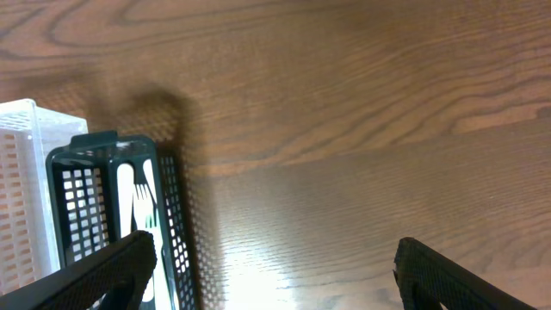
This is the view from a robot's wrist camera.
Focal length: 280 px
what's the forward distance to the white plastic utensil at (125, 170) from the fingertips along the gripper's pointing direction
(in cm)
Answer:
26.4 centimeters.
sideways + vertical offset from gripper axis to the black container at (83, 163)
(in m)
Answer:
0.237 meters to the left; 0.082 meters down.
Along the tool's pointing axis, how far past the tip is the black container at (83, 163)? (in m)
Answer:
0.234 meters.
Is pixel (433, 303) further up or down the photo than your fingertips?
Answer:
Down.
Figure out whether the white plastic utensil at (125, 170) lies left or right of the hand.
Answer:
Left.
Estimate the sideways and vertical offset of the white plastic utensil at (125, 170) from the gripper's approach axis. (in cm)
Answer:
20.4 centimeters to the left; 10.9 centimeters down.
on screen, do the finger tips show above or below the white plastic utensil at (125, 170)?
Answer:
Below.
